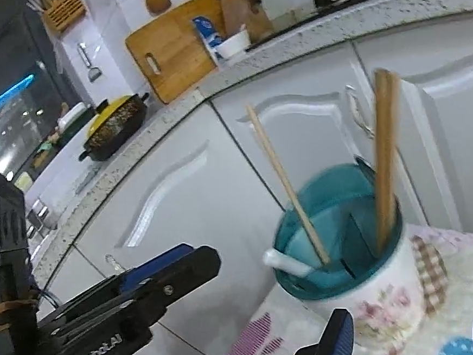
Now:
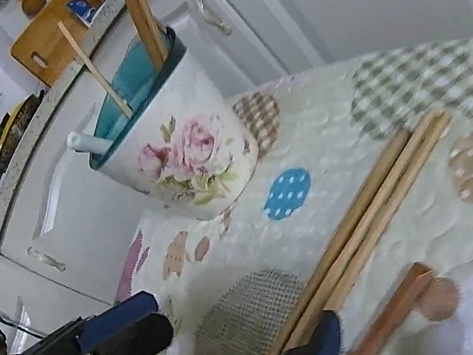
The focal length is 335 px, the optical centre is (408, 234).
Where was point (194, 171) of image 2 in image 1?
[387, 322]
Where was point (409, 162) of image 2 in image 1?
out of view
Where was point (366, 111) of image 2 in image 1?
out of view
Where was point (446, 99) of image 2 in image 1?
out of view
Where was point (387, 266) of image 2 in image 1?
out of view
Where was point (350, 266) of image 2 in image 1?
out of view
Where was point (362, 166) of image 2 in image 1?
out of view
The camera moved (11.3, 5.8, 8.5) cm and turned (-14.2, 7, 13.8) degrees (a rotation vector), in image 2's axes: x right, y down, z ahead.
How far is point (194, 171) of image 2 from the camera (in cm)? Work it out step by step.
Match in image 1: (387, 322)
Lens distortion: too large to triangulate
Estimated depth ≈ 20.4 cm
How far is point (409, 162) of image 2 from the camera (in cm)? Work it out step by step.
Match in image 1: out of view, so can't triangulate
Estimated depth ≈ 19.4 cm
